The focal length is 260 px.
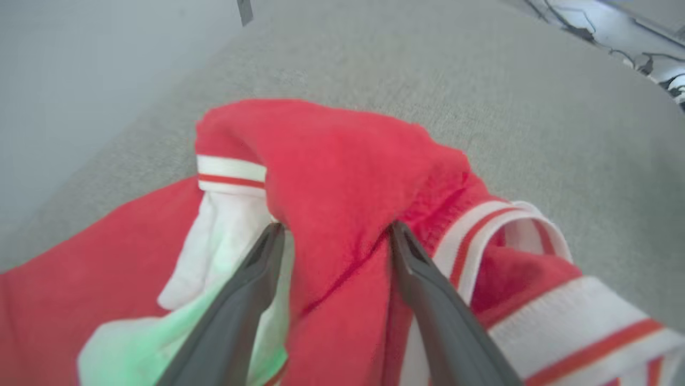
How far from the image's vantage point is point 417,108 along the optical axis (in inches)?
8.64

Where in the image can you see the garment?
[331,161]

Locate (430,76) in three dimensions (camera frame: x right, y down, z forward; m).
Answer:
(0.084, -0.104, 0.243)

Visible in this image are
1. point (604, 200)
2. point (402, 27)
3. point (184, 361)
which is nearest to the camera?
point (184, 361)

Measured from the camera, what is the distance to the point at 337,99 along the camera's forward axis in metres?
0.22

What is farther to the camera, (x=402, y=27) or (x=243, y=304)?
(x=402, y=27)

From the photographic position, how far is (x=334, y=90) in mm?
226

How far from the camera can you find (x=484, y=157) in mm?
202

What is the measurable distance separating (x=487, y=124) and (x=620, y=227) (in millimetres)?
129

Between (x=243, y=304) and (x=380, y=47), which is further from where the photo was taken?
(x=380, y=47)

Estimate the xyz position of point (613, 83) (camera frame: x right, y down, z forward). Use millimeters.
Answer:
(315, -121, 284)

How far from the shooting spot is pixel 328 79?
0.23 metres

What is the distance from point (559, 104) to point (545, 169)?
0.09 metres

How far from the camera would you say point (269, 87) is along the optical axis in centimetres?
22.5

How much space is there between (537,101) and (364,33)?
18.4 centimetres

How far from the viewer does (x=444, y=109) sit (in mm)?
222

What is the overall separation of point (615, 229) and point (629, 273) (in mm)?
33

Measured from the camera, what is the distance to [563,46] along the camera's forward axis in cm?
30.6
